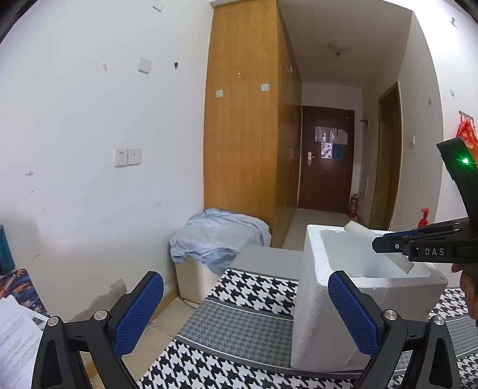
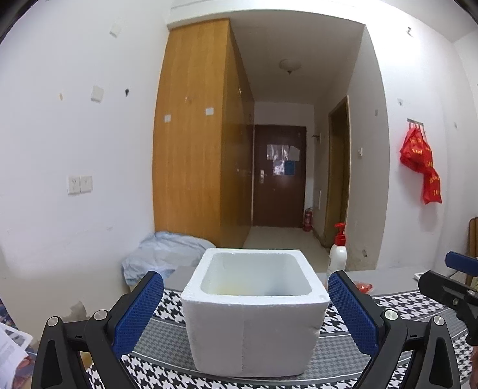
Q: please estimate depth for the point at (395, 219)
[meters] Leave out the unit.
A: 1.17
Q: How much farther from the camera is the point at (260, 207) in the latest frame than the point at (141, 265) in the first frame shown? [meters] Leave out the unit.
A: 2.96
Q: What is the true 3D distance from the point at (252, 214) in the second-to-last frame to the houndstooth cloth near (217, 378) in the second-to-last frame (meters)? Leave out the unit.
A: 1.36
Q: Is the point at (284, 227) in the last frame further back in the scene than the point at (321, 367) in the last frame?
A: yes
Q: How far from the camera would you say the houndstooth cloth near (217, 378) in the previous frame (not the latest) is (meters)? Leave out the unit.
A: 0.18
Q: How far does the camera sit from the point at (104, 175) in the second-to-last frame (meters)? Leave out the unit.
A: 0.77
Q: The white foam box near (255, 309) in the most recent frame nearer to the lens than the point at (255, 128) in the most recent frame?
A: yes
